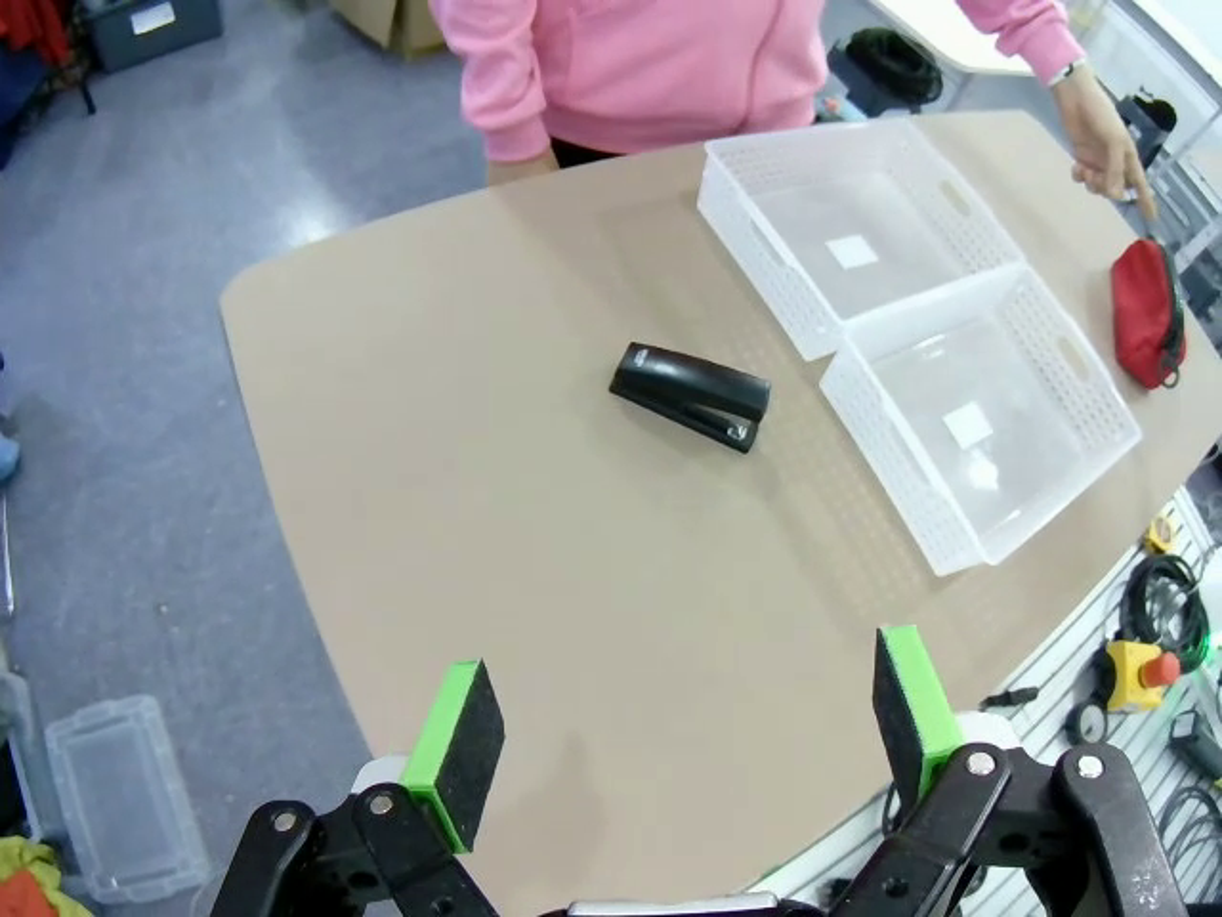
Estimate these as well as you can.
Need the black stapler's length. Approximately 4.3 inches
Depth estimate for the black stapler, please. Approximately 19.5 inches
